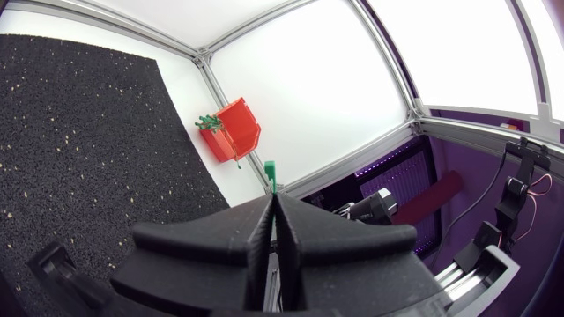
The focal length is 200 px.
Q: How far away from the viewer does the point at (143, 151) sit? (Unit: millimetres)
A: approx. 297 mm
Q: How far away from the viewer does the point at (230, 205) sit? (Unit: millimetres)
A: approx. 517 mm
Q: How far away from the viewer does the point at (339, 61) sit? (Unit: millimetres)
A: approx. 765 mm
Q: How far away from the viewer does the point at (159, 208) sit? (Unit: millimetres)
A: approx. 274 mm
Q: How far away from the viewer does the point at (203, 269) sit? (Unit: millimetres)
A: approx. 36 mm
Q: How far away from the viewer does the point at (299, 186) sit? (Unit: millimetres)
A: approx. 843 mm
